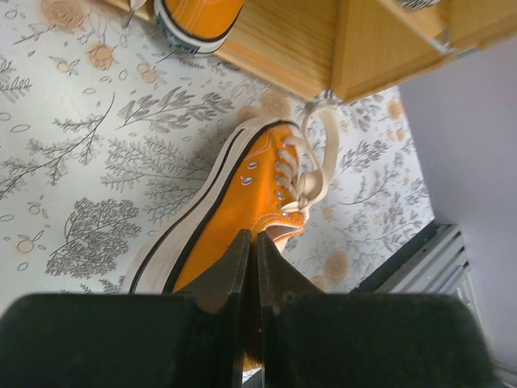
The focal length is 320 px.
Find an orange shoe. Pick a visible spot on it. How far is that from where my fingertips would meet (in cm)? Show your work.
Where the fingertips would meet: at (252, 237), depth: about 14.9 cm
Orange shoe: at (196, 26), depth: about 23.3 cm
Forward = object depth - fingertip depth = 23.3 - 14.9 = 8.4 cm
Right of the fingertips: about -4.4 cm
Down from the fingertips: about -14.7 cm
Distance = sqrt(forward^2 + right^2 + down^2) = sqrt(8.4^2 + (-4.4)^2 + (-14.7)^2) = 17.5 cm
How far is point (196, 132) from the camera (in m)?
0.29
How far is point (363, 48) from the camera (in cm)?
33.6
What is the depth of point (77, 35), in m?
0.24
